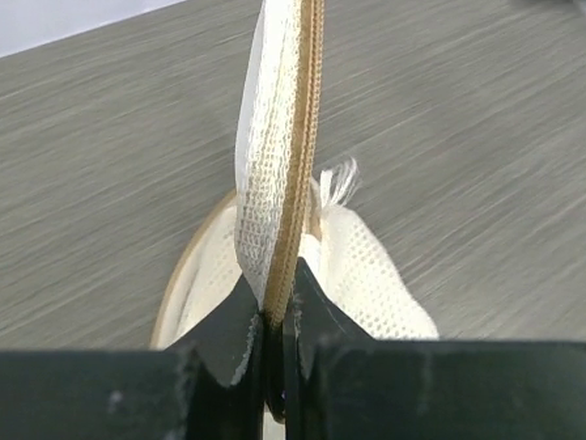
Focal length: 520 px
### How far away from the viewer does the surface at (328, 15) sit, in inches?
Maybe 18.0 inches.

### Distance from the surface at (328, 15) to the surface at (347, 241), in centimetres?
Roughly 25.7 centimetres.

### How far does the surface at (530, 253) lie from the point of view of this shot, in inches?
The surface at (530, 253) sits about 14.5 inches away.

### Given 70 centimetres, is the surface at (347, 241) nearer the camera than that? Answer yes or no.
Yes.

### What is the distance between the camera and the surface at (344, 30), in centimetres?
Looks like 45.0 centimetres.

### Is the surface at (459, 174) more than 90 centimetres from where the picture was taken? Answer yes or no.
No.

